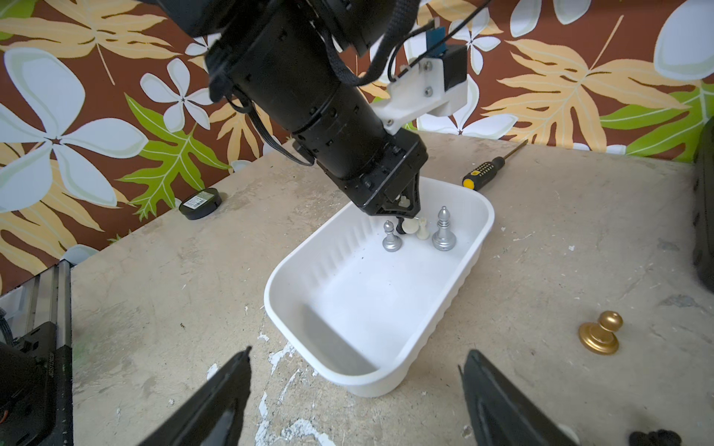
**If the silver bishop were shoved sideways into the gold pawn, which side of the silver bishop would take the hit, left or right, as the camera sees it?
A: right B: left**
A

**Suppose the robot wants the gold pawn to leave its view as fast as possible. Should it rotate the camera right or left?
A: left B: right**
A

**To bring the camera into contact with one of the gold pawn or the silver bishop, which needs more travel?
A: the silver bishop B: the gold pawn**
A

